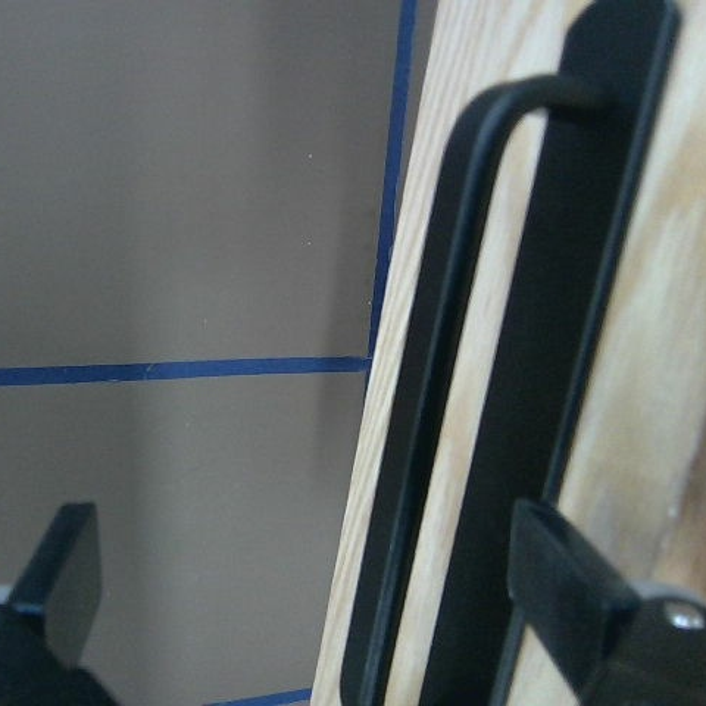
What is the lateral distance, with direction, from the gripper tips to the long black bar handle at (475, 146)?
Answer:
right by 31 mm
